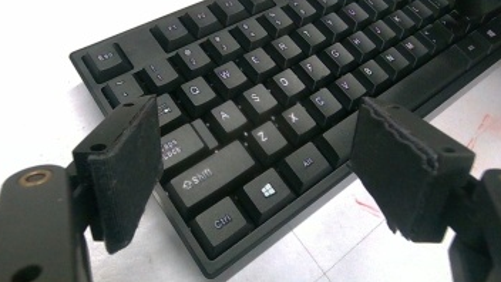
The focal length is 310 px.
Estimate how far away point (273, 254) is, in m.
0.139
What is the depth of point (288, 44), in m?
0.169
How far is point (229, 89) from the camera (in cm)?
15.1
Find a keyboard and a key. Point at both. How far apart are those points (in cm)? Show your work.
Keyboard: pixel (259, 64), depth ≈ 16.0 cm
Key: pixel (219, 227), depth ≈ 12.4 cm
Difference in the image plane ≈ 7.7 cm
Depth difference = 16.0 − 12.4 = 3.6 cm
Total distance = √(difference in the image plane² + depth difference²) = √(7.7² + 3.6²) = 8.5 cm
